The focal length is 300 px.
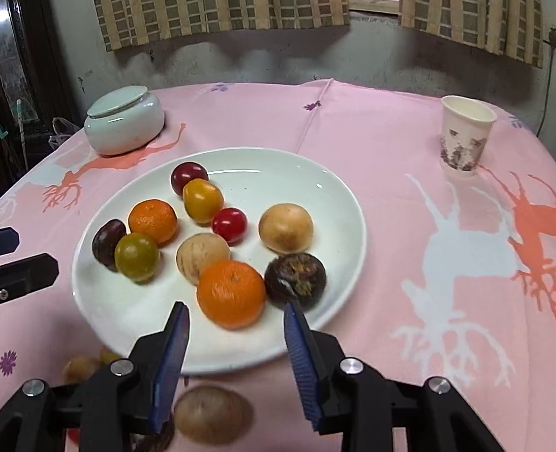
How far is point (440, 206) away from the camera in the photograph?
287 millimetres

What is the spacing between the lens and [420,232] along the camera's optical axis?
0.267 meters

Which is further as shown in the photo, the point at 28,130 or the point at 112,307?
the point at 28,130

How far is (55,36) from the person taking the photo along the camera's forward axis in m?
0.929

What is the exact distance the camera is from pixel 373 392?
0.224 feet

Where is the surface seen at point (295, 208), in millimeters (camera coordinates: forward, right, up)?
(248, 15, 14)

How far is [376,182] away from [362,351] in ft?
0.629

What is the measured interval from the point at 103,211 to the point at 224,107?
0.994 ft

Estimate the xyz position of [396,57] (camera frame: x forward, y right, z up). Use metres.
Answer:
(0.806, 0.393, 0.529)

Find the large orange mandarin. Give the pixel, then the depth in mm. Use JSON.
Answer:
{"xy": [231, 293], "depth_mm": 185}

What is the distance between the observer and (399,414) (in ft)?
0.220

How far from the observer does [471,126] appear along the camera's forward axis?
0.897 feet

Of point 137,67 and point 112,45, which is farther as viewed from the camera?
point 137,67

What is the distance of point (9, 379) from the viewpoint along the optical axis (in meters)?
0.164

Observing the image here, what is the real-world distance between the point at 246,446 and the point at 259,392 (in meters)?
0.039

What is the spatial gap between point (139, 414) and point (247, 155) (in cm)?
30.3

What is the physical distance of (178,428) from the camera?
0.144 metres

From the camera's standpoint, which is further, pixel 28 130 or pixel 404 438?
pixel 28 130
